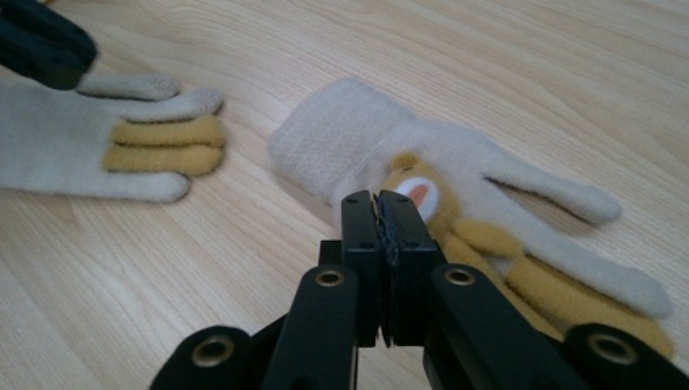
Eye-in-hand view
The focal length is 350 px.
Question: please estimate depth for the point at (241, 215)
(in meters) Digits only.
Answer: 0.195

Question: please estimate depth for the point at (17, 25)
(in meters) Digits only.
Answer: 0.170

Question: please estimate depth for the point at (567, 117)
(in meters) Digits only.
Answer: 0.204

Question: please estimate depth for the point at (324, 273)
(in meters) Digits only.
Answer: 0.071

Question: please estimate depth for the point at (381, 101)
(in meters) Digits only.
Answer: 0.199

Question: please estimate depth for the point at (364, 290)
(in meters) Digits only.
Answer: 0.076

